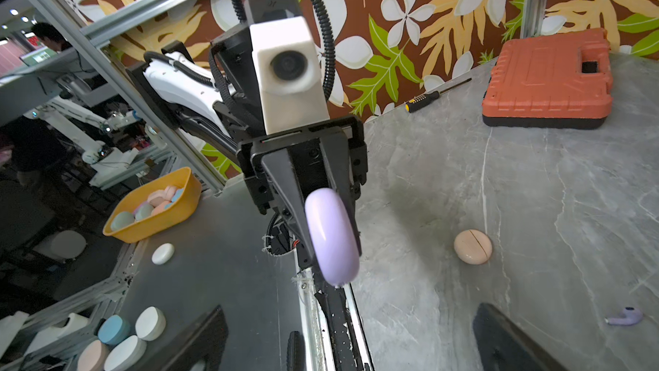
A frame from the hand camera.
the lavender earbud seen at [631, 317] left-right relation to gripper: right
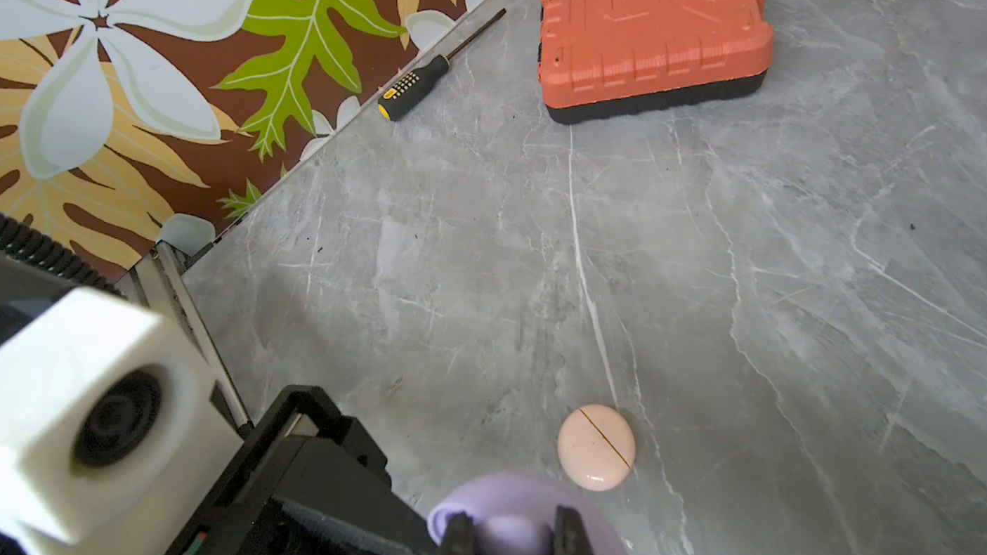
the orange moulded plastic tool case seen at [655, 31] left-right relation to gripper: right
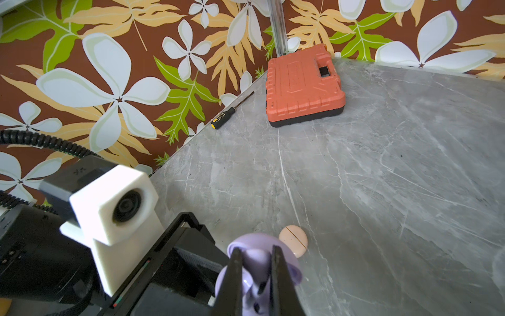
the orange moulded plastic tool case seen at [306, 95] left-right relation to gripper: right
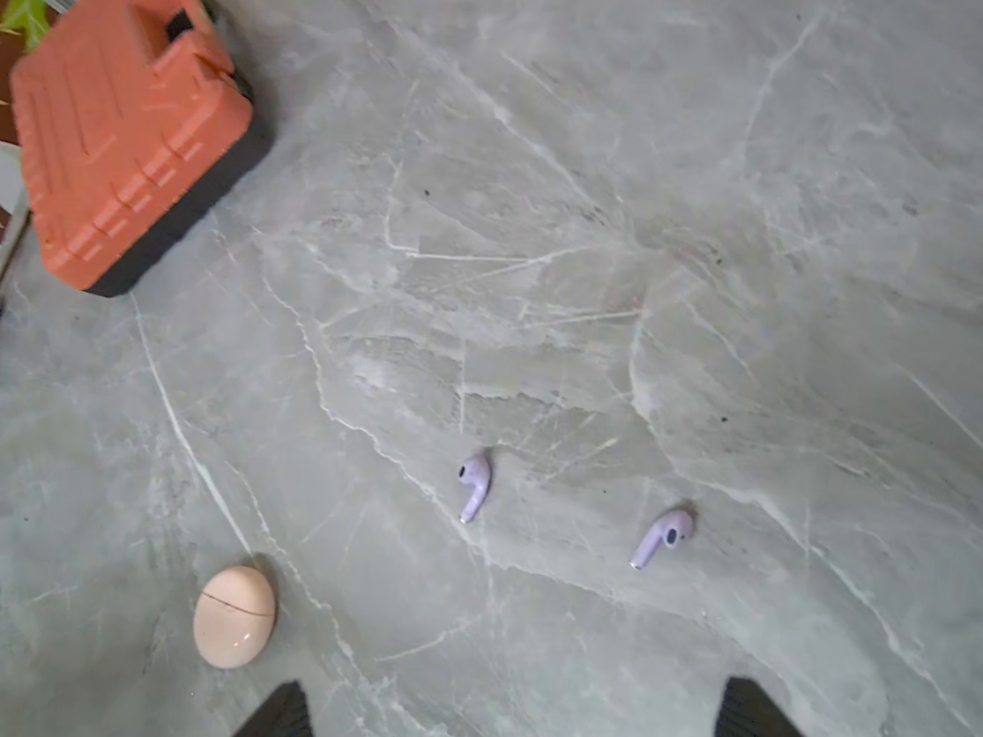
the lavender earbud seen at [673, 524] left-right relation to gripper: right
